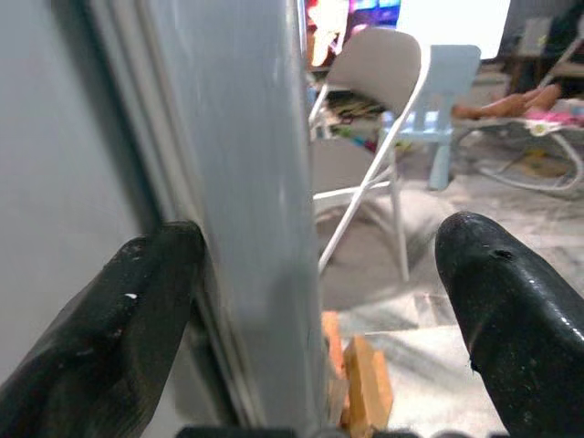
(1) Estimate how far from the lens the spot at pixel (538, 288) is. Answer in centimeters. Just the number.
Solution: 6.4
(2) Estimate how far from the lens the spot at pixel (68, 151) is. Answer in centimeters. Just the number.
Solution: 8.6
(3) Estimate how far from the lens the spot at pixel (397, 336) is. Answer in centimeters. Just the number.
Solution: 103.7
